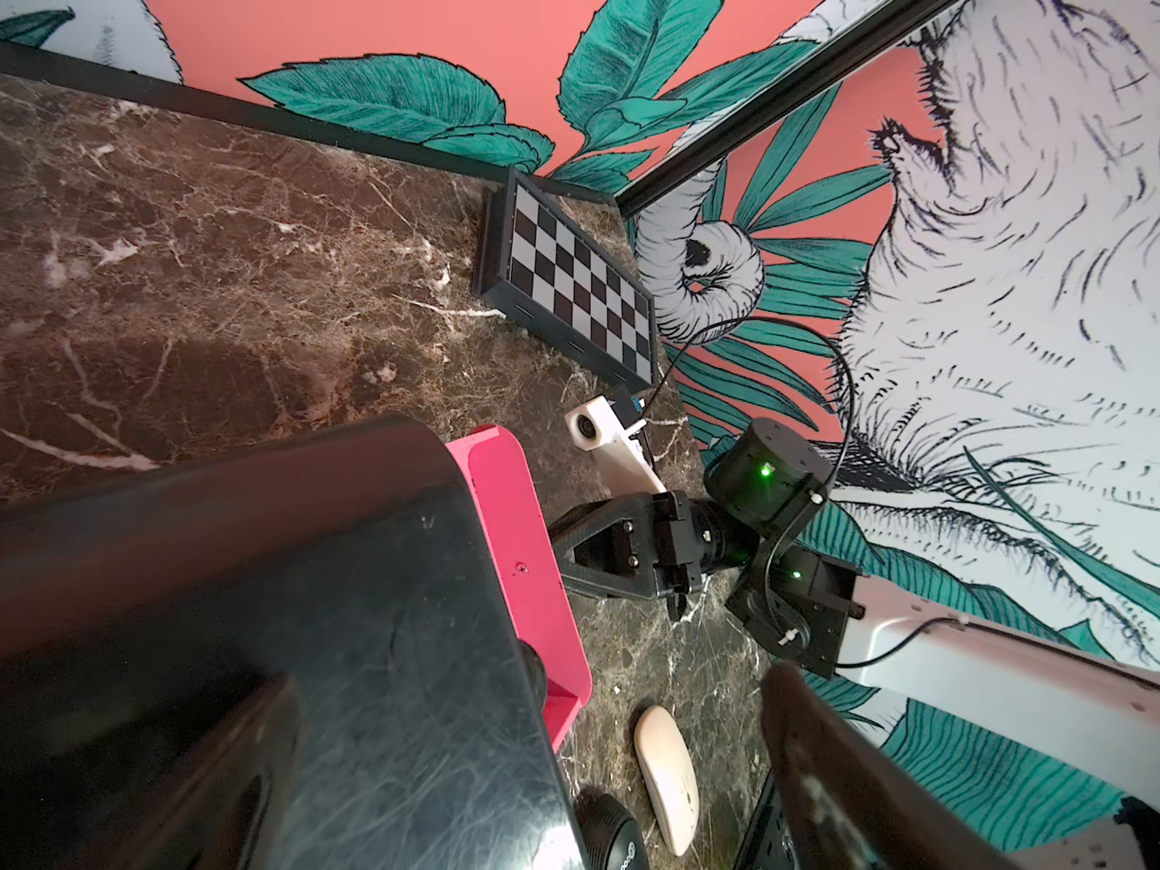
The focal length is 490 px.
Query: Longest visible extent of the checkerboard? Tell me briefly.
Result: In real life, the checkerboard is about 0.252 m long.
Query: Report the depth value at the checkerboard. Tell me briefly.
Result: The camera sees the checkerboard at a depth of 0.465 m.
